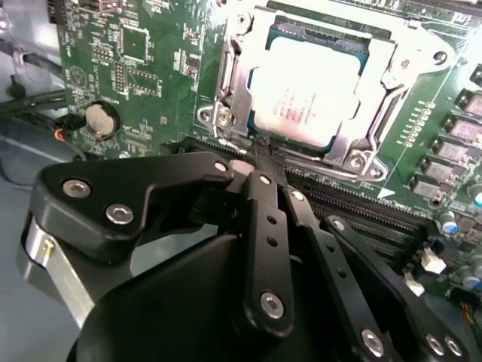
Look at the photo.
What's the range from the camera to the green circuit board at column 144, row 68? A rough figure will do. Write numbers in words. One hundred sixty-two millimetres
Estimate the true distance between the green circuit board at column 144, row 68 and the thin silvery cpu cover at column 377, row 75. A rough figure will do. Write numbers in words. One hundred seventeen millimetres
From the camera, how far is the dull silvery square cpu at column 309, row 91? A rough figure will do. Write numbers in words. One hundred thirty-two millimetres
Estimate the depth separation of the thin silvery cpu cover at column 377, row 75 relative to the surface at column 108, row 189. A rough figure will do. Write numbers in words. Forty-six millimetres
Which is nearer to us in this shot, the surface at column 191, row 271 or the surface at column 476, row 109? The surface at column 191, row 271
